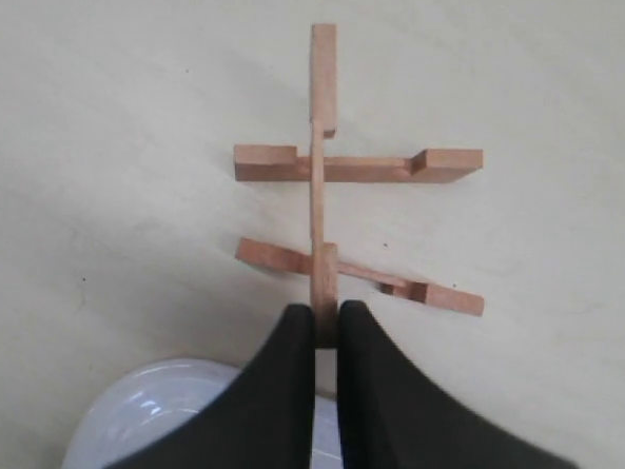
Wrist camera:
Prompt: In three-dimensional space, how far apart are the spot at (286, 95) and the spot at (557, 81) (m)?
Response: 0.103 m

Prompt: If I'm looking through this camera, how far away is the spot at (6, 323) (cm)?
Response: 16.0 cm

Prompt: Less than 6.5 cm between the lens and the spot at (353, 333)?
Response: no

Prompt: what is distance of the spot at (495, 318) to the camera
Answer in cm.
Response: 18.6 cm

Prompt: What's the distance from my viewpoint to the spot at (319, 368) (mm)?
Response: 174 mm

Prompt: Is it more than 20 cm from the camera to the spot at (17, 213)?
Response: no

